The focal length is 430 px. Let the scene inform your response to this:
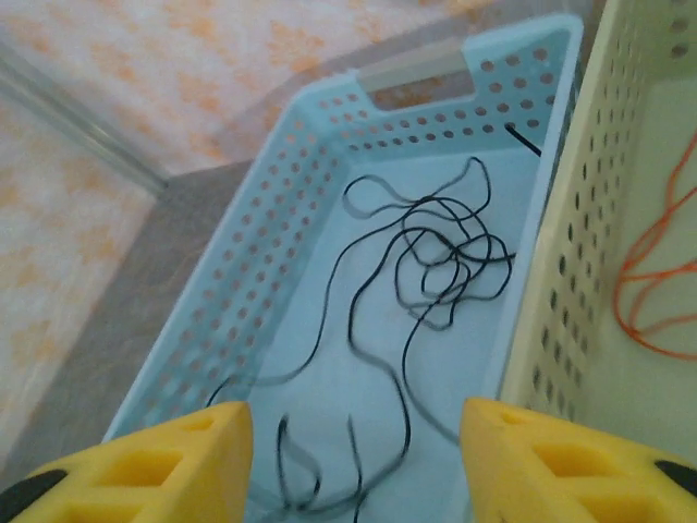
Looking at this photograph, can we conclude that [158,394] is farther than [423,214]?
No

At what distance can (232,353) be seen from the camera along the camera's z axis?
0.299 m

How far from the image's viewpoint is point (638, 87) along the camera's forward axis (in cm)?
23.4

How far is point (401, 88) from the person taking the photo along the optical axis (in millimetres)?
291

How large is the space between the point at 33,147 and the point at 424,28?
19.30 inches

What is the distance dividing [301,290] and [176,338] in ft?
0.329

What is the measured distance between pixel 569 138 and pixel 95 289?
0.595 m

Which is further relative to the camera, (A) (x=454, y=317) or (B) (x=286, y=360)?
(B) (x=286, y=360)

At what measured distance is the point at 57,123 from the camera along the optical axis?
20.56 inches

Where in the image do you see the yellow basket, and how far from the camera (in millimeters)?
[567, 218], 165 millimeters

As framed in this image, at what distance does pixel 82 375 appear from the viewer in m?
0.472

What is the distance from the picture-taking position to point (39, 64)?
476 millimetres

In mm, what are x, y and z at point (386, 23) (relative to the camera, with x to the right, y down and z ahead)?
(23, -164, 296)

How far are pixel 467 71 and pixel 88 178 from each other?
0.518 metres

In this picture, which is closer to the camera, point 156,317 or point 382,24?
point 382,24

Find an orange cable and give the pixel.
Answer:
(652, 277)

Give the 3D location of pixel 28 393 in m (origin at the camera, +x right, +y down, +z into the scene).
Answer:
(-0.394, 0.165, 0.513)

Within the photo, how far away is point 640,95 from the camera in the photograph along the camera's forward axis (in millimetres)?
237

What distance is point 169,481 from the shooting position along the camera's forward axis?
6.2 cm
